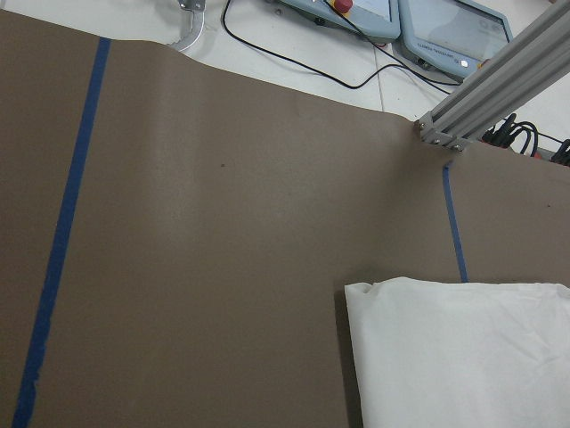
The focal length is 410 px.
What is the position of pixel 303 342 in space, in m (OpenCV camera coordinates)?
(0.015, 0.109, 0.356)

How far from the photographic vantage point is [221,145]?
0.401 m

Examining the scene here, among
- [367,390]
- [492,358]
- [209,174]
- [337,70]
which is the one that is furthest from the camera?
[337,70]

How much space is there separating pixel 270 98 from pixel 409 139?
18.4cm

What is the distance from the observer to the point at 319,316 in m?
0.373

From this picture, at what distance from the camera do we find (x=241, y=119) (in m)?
0.423

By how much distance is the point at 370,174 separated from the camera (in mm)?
464

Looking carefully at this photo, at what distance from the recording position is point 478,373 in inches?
16.14

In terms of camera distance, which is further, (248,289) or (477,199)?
(477,199)

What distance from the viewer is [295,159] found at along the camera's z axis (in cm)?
43.0

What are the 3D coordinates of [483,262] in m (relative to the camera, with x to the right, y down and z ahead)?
(0.230, 0.054, 0.482)

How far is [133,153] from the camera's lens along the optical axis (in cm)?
36.1

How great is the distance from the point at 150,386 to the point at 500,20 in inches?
39.42

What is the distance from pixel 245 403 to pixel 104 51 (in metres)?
0.337

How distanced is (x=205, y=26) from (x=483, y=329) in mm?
534

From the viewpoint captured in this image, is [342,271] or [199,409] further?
[342,271]

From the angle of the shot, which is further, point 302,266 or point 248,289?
point 302,266

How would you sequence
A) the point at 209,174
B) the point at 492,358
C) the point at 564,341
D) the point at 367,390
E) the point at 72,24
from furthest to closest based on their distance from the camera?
1. the point at 72,24
2. the point at 564,341
3. the point at 492,358
4. the point at 209,174
5. the point at 367,390

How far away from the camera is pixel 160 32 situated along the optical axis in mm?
563

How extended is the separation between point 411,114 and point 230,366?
0.541m

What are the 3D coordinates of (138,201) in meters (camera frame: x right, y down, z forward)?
(-0.123, -0.012, 0.346)

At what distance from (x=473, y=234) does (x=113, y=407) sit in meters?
0.415

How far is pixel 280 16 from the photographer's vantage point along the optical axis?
668mm
